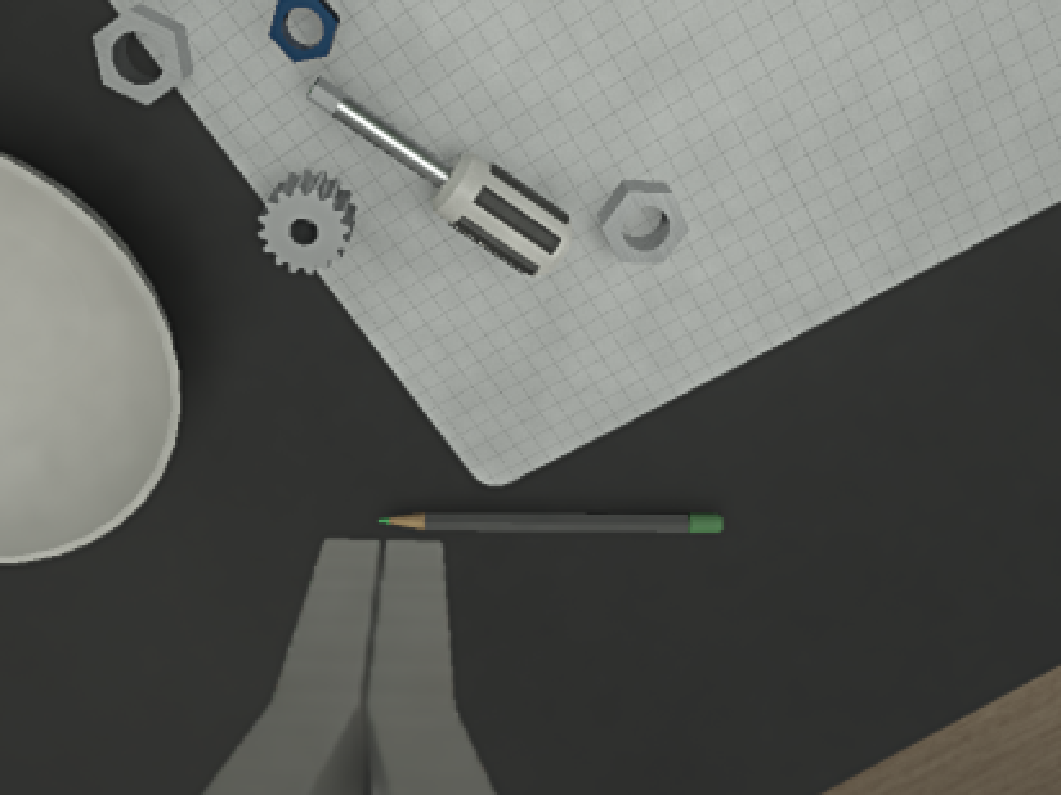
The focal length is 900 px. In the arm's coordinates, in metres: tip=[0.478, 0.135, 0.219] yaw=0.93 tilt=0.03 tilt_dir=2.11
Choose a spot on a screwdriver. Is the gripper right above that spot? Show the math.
Screwdriver: at (464, 191)
Spot straight below the gripper: (428, 166)
Offset right in the picture ≈ 0.012 m
Offset up in the picture ≈ -0.006 m
Picture right, in the arm's axes = (cos(yaw), sin(yaw)) = (cos(0.93), sin(0.93)) = (0.598, 0.802)
Picture up, in the arm's axes = (-sin(yaw), cos(yaw)) = (-0.802, 0.598)
Move = offset right · picture right + offset up · picture up = 0.012 · (0.598, 0.802) + (-0.006) · (-0.802, 0.598) = (0.012, 0.006) m
New position = tip + move = (0.478, 0.135) + (0.012, 0.006) = (0.490, 0.141) m
Distance to move = √(0.012² + 0.006²) = 0.013 m
Lined up (within 0.02 m)? 0.013 < 0.02, so yes
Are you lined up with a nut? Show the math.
Nut: at (289, 39)
Spot straight below the gripper: (428, 166)
Offset right in the picture ≈ -0.044 m
Offset up in the picture ≈ 0.038 m
Picture right, in the arm's axes = (cos(yaw), sin(yaw)) = (cos(0.93), sin(0.93)) = (0.598, 0.802)
Picture up, in the arm's axes = (-sin(yaw), cos(yaw)) = (-0.802, 0.598)
Move = offset right · picture right + offset up · picture up = -0.044 · (0.598, 0.802) + 0.038 · (-0.802, 0.598) = (-0.057, -0.013) m
New position = tip + move = (0.478, 0.135) + (-0.057, -0.013) = (0.421, 0.122) m
Distance to move = √((-0.057)² + (-0.013)²) = 0.058 m
Lined up (within 0.02 m)? 0.058 ≥ 0.02, so no
